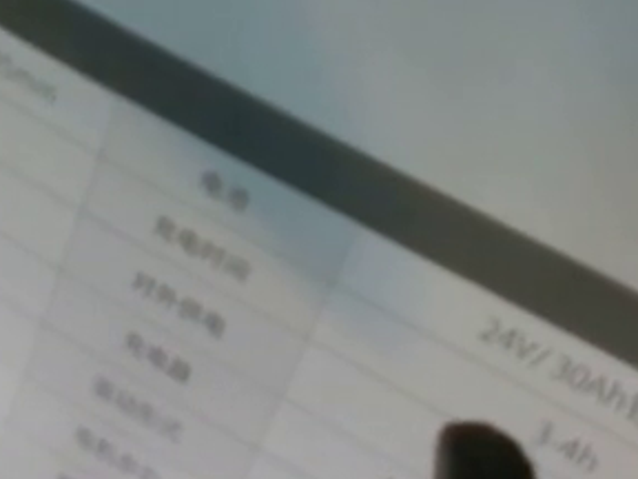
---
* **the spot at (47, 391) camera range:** 18.4 centimeters.
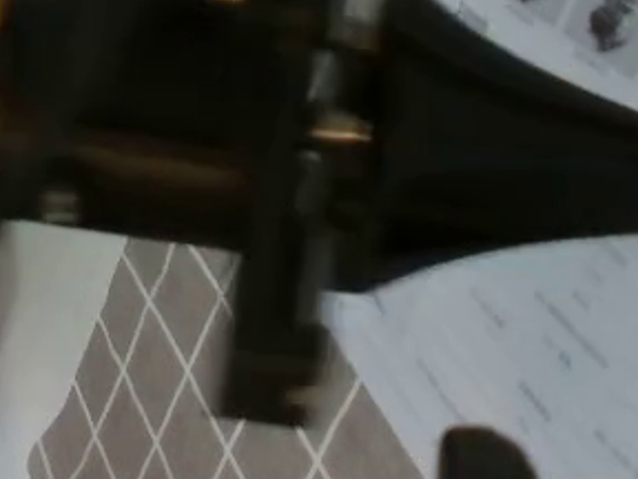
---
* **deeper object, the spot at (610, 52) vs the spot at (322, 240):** The spot at (610, 52).
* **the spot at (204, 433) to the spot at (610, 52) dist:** 24.6 centimeters.
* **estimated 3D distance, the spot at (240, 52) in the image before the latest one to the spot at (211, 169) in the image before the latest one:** 1.5 centimeters.
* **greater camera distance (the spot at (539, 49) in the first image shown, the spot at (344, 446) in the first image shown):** The spot at (344, 446) in the first image shown.
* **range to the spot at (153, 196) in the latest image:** 25.1 centimeters.
